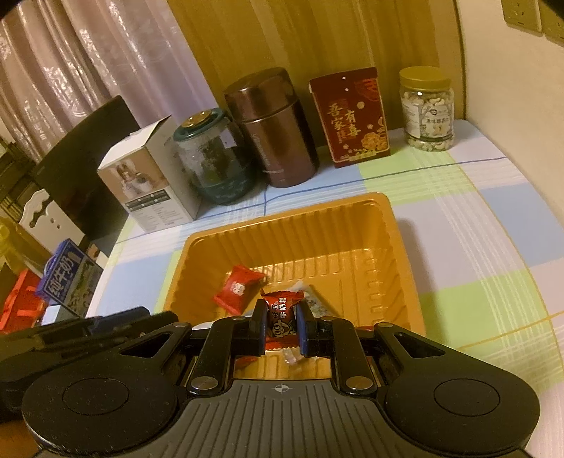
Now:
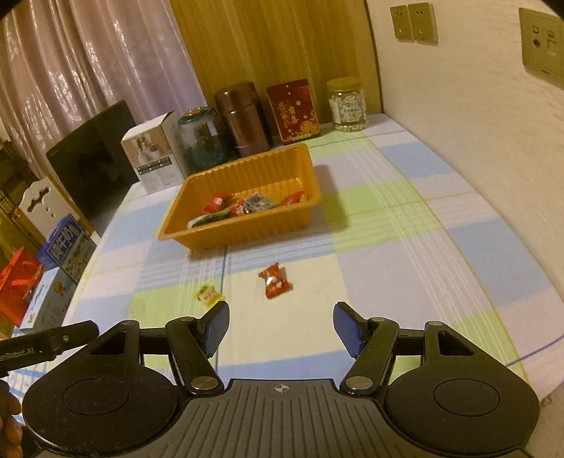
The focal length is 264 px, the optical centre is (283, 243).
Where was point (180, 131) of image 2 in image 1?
[178, 150]
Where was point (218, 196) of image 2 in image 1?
[237, 277]
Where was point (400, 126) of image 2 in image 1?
[496, 148]
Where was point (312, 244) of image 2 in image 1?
hidden
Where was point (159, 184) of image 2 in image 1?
[158, 222]
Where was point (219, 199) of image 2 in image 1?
[239, 286]
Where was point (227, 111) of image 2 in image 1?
[247, 120]
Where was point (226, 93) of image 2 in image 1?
[244, 91]
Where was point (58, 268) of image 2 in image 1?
[60, 307]
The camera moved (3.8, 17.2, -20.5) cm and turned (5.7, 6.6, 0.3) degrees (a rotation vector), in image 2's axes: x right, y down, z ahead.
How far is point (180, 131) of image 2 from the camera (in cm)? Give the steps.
In image 1: (178, 150)
Lens distortion: too large to triangulate
Estimated depth ≈ 60.3 cm
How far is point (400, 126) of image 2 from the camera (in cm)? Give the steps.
In image 1: (496, 148)
Lens distortion: too large to triangulate
Estimated depth ≈ 61.3 cm
